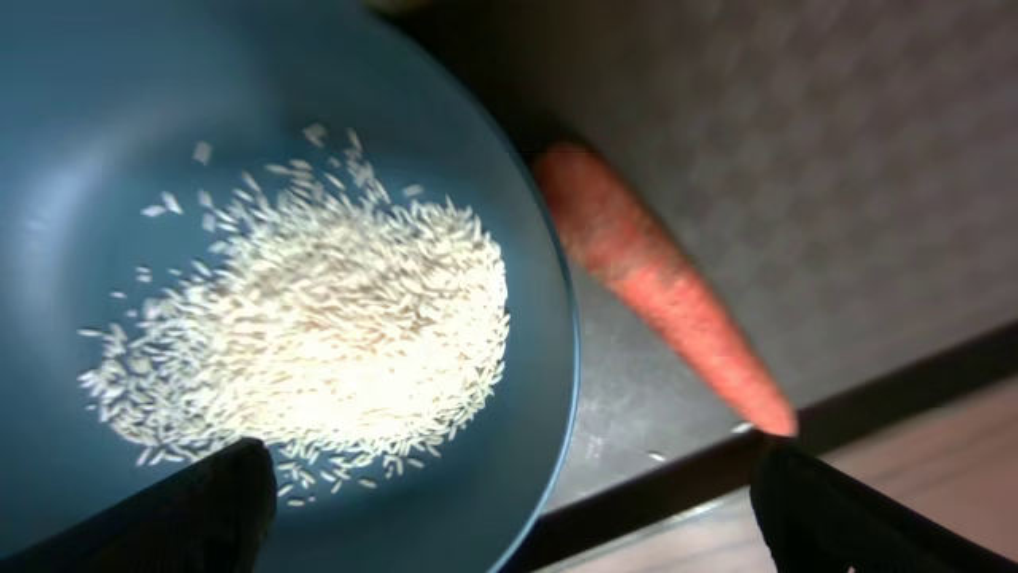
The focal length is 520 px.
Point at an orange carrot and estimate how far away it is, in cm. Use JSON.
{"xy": [616, 241], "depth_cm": 15.9}
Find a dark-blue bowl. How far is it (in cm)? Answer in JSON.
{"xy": [147, 77], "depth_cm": 14.9}
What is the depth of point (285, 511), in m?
0.19
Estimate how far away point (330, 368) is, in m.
0.18
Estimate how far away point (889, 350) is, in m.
0.20
